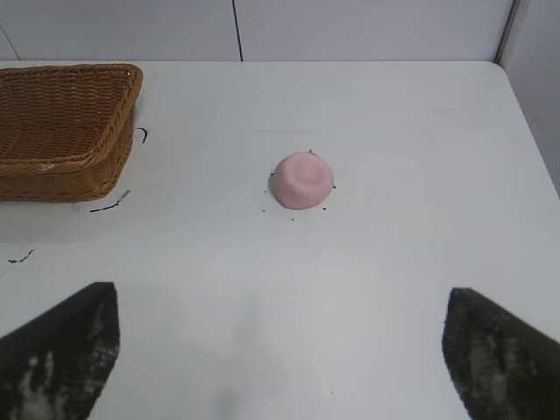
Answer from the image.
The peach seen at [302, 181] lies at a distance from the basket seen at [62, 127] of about 34.4 cm.
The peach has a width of 6.7 cm.
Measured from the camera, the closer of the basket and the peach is the peach.
